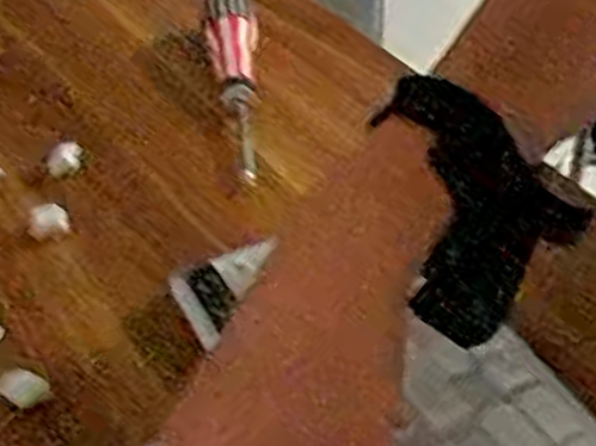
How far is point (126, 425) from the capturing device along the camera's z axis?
408mm

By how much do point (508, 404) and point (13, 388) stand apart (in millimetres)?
215

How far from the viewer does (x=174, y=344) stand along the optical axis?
0.433 m

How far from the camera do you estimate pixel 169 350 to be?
0.431 meters

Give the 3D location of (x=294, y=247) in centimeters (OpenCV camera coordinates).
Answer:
(-0.1, 0.9, 36.3)

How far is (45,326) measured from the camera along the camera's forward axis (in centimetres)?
47.0

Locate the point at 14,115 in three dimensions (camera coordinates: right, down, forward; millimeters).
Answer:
(-184, -71, 610)

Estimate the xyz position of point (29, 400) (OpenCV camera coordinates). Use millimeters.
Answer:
(-118, 77, 423)

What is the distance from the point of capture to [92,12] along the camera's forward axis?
2.775ft

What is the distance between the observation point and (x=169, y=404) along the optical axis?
16.19 inches

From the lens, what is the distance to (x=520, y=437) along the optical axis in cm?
38.6

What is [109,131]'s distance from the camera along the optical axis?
69.6 centimetres

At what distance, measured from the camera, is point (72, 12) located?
0.813 m
